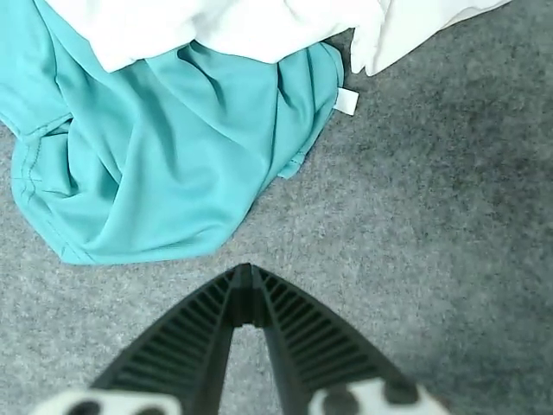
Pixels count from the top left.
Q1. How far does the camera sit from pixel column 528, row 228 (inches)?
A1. About 8.9in.

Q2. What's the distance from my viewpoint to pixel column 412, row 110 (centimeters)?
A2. About 22.0cm.

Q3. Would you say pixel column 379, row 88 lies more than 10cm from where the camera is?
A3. Yes.

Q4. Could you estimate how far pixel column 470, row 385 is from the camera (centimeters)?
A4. About 24.4cm.

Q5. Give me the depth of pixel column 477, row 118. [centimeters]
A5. About 21.8cm.

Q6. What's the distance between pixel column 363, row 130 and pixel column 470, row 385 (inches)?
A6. About 6.7in.

